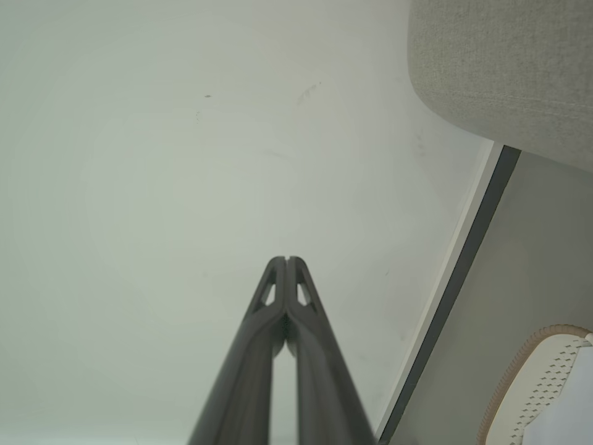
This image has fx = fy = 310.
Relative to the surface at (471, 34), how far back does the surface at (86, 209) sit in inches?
12.7

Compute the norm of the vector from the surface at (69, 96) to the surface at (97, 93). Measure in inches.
1.9

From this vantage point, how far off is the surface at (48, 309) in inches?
25.4

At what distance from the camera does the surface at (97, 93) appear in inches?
19.5

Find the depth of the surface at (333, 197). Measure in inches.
23.4

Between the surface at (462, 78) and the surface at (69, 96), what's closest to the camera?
surface at (462, 78)

